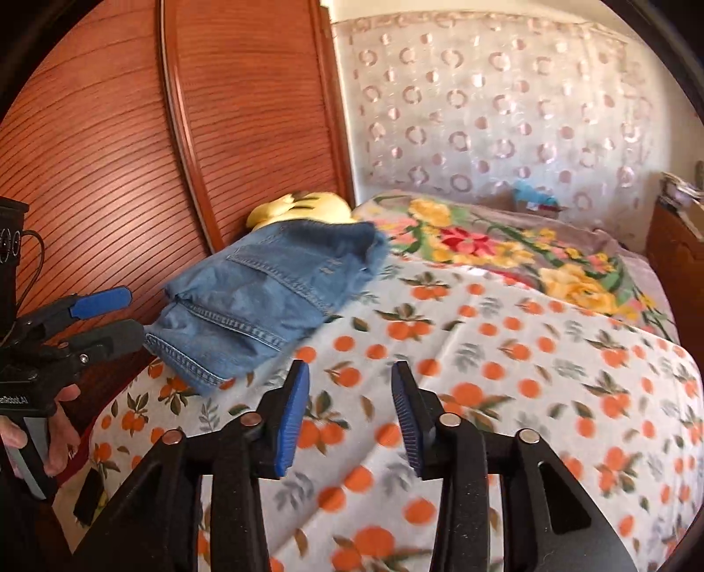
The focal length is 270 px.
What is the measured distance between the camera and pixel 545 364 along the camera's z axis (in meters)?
0.291

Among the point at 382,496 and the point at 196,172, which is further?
the point at 196,172

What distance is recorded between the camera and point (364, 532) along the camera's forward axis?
0.185m

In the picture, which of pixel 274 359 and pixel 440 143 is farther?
pixel 440 143

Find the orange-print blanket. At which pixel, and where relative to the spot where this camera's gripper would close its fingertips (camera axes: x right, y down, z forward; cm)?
(483, 374), offset (16.0, 5.7, 16.8)

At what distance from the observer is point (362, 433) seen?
270 millimetres

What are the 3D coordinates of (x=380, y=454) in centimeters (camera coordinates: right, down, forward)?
(3.0, 16.2, 24.9)

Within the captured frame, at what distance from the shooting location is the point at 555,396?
0.829 feet

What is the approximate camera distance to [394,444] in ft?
0.839

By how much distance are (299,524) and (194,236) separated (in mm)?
683

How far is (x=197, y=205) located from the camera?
60.3cm

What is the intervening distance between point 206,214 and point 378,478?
0.701 meters

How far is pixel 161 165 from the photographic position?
1.580ft

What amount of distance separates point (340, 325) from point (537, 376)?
28.1cm

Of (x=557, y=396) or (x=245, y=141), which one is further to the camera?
(x=245, y=141)

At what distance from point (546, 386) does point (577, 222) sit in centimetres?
169.9

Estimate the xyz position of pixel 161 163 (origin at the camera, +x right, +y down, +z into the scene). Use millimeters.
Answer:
(-453, -322, 479)

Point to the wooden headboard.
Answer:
(110, 154)

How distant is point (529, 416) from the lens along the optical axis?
24.2cm
